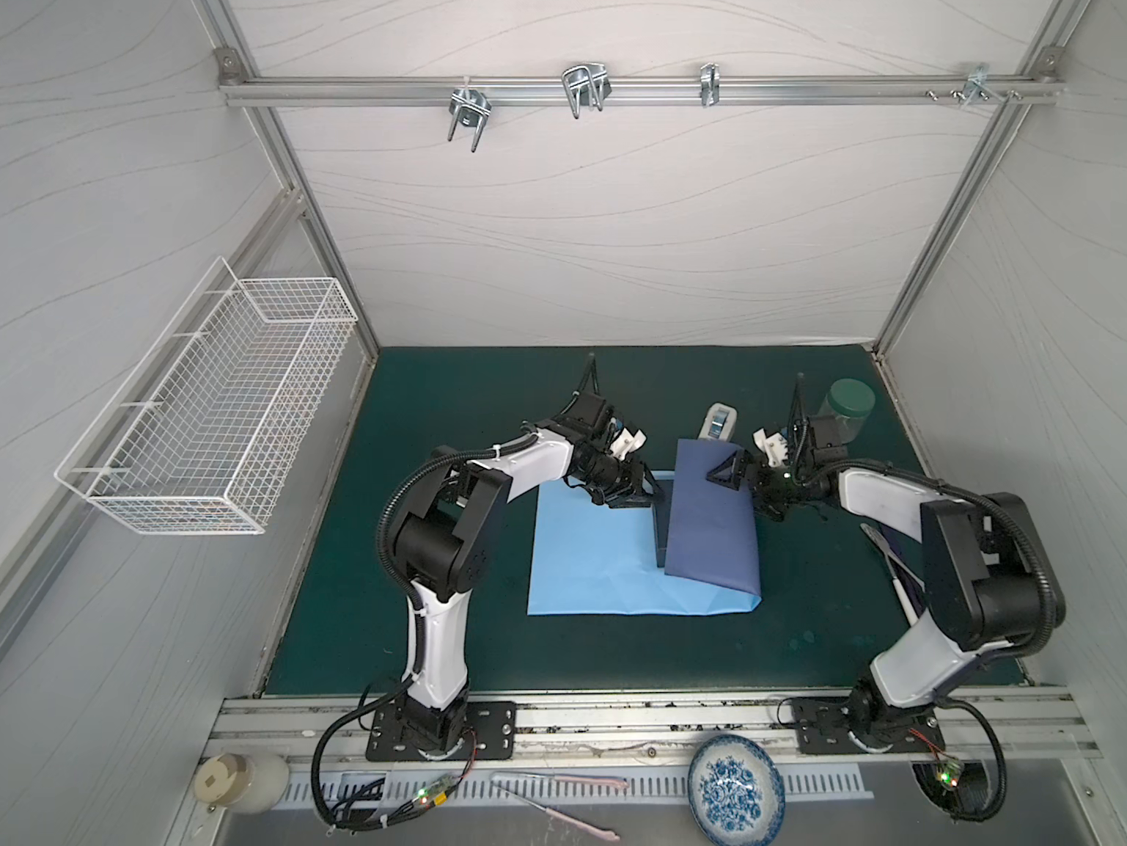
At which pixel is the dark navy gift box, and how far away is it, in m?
(661, 507), 0.913 m
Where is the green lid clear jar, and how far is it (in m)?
(850, 401), 1.009 m
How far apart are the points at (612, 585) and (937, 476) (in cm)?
70.7
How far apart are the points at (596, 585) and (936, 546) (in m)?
0.533
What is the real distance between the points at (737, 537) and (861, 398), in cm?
37.6
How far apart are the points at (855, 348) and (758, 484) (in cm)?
60.5
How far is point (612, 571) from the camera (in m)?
0.901
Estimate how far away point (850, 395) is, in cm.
102.2
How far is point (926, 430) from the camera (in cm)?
115.8
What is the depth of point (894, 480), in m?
0.630
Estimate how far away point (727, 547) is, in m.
0.867
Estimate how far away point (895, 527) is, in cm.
60.7
